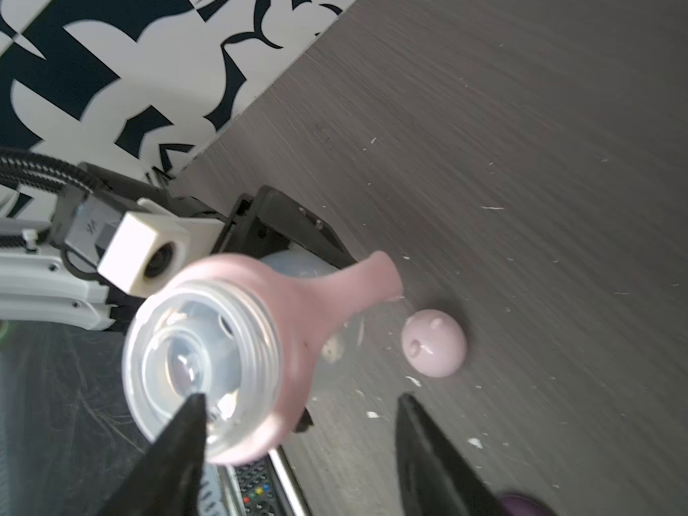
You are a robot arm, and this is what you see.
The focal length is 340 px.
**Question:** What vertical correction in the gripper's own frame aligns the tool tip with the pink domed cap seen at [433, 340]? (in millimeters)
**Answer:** 173 millimetres down

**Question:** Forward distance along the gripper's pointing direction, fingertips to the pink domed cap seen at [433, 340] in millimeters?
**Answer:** about 195 millimetres

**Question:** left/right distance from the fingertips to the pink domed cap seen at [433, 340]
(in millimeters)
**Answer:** 128 millimetres right

